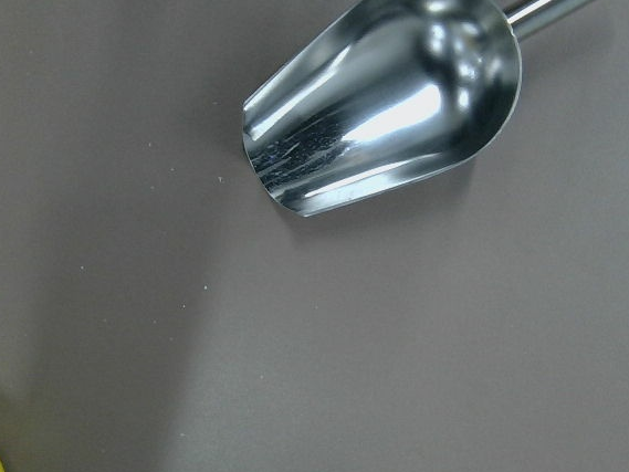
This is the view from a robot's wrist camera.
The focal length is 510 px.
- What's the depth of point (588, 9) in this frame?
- 29.6 cm
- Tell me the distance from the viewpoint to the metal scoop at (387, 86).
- 27.0 cm
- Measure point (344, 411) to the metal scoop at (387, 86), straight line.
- 18.7 cm
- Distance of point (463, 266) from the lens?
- 30.2 cm
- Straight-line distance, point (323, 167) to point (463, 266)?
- 10.2 cm
